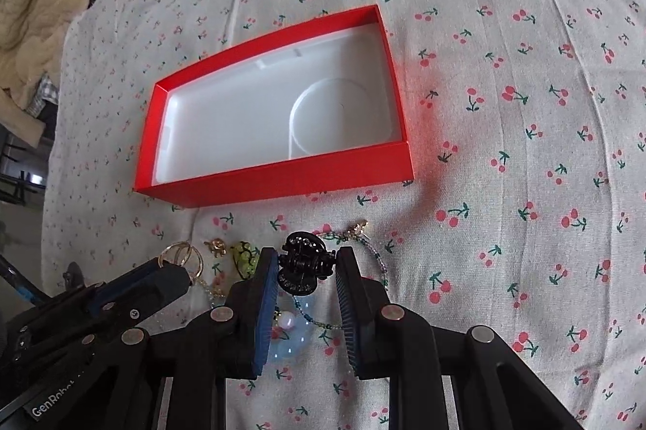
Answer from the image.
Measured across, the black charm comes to 2.2 cm.
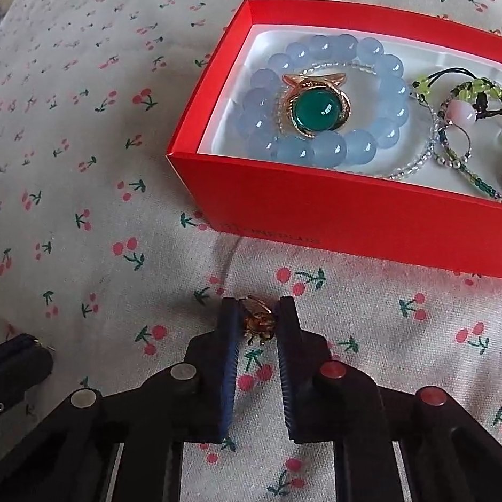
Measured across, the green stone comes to 1.7 cm.
